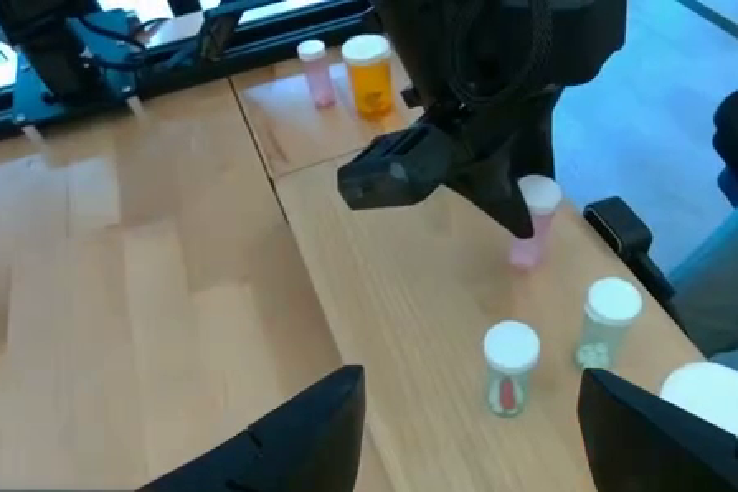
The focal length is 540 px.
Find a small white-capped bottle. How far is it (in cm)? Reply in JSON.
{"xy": [613, 296], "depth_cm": 27.1}
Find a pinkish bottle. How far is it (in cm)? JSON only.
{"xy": [540, 190], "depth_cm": 30.9}
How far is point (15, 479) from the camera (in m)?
0.346
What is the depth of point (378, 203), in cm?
24.5
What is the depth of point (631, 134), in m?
1.758
